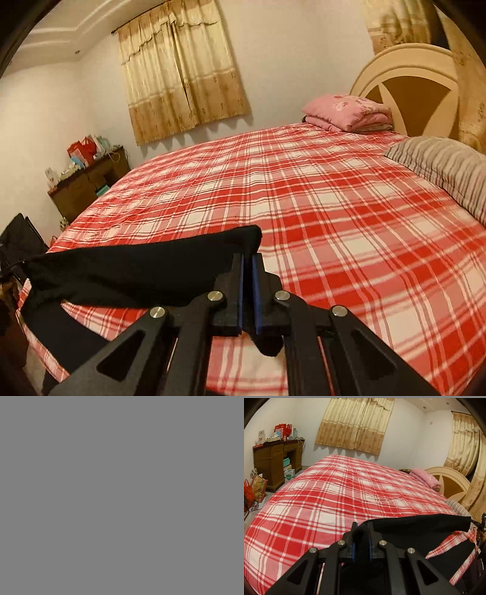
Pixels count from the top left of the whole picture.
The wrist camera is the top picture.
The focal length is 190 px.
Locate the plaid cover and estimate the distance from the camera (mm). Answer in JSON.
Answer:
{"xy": [318, 213], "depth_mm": 381}

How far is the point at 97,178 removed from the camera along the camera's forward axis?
172.5 cm

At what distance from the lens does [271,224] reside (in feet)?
1.271

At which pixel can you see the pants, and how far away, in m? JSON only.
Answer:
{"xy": [137, 268], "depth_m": 0.206}

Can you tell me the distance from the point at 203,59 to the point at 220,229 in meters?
2.159

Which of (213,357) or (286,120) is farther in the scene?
(286,120)

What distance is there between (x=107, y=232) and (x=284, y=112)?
2.101 meters

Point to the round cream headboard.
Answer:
[404,79]

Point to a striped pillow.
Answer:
(440, 165)

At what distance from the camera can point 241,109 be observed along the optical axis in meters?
1.927

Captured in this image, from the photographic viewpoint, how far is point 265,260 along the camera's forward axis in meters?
0.308

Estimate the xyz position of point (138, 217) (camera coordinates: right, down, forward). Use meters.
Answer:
(-0.353, 0.027, 0.553)

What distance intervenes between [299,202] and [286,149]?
1.426ft

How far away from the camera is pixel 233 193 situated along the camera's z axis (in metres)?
0.533

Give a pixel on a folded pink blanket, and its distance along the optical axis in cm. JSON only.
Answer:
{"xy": [349, 113], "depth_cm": 79.3}

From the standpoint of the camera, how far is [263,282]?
3.51 inches

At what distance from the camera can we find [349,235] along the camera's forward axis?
304mm

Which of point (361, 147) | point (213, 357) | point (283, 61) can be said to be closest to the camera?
point (213, 357)

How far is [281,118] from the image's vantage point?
1.993 m

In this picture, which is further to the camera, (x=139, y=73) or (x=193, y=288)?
(x=139, y=73)

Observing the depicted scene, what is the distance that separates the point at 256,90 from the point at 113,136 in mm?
2132

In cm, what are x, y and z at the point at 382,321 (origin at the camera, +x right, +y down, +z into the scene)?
(16.2, 13.1, 14.4)
